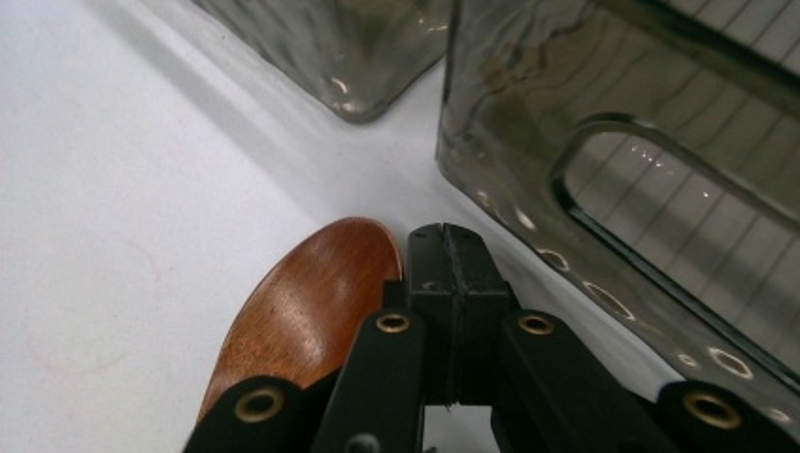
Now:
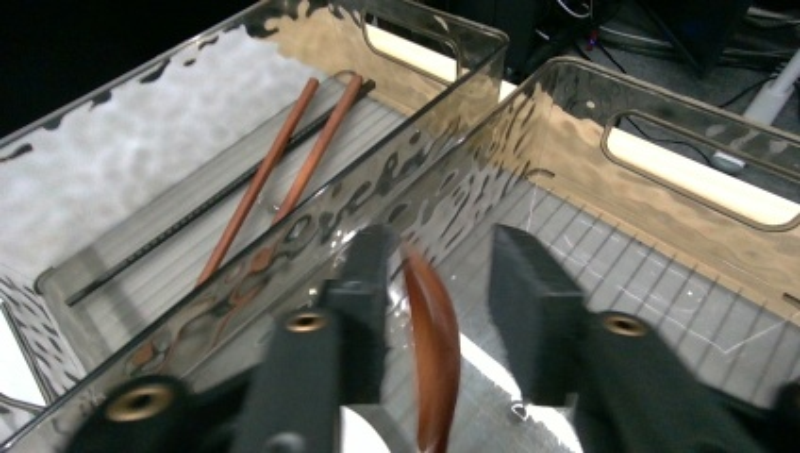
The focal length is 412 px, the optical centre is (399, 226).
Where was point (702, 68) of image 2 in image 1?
out of view
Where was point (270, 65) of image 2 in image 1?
out of view
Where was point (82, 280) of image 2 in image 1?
out of view
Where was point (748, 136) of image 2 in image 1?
out of view
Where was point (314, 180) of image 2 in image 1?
out of view
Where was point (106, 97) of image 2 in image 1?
out of view
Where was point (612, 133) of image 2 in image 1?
out of view
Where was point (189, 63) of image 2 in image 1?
out of view
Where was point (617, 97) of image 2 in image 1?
out of view
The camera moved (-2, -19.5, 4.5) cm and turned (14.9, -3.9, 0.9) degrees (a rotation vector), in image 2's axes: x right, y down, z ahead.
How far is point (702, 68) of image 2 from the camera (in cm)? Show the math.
Match in image 1: out of view, so can't triangulate
Depth: about 123.6 cm
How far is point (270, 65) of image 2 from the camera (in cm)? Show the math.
Match in image 1: out of view, so can't triangulate
Depth: about 28.6 cm
